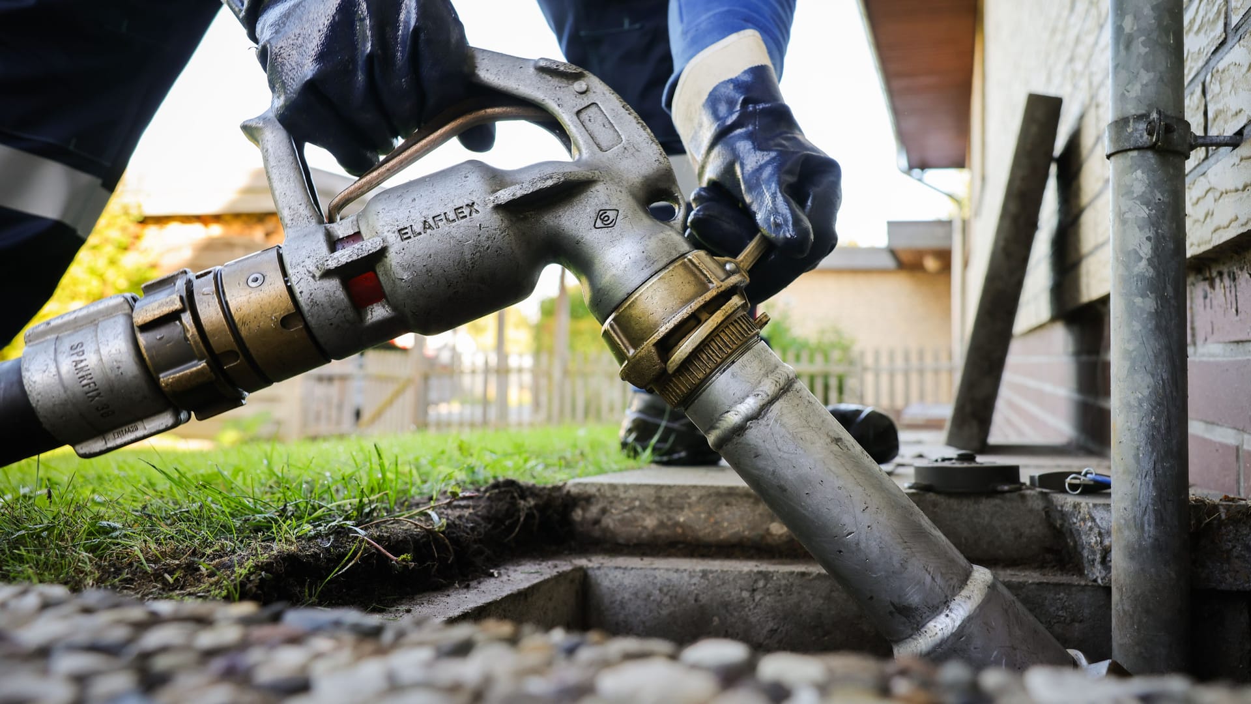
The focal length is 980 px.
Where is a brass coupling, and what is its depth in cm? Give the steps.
Location: (221, 332)
Endpoints: (141, 350), (301, 317)
Size in pixels = sqrt((301 - 141)^2 + (350 - 317)^2) = 163 px
Physical size ≈ 11.0 cm
Depth = focal length * physical size / size in pixels = 980 * 11.0 / 163 = 66.1 cm
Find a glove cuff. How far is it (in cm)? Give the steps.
Location: (712, 77)
Endpoints: (681, 137), (760, 34)
Size in pixels = sqrt((760 - 681)^2 + (137 - 34)^2) = 130 px
Physical size ≈ 9.7 cm
Depth = focal length * physical size / size in pixels = 980 * 9.7 / 130 = 73.1 cm
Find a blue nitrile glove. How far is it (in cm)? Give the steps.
Location: (750, 141)
Endpoints: (709, 0), (787, 283)
Size in pixels = sqrt((787 - 709)^2 + (283 - 0)^2) = 294 px
Physical size ≈ 21.2 cm
Depth = focal length * physical size / size in pixels = 980 * 21.2 / 294 = 70.7 cm
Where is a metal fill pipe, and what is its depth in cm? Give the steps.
Location: (862, 520)
Endpoints: (712, 381), (1023, 667)
Size in pixels = sqrt((1023 - 712)^2 + (667 - 381)^2) = 423 px
Physical size ≈ 25.4 cm
Depth = focal length * physical size / size in pixels = 980 * 25.4 / 423 = 58.8 cm
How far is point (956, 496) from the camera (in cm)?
89.0
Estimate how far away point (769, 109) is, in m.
0.702
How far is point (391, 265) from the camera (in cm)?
65.0
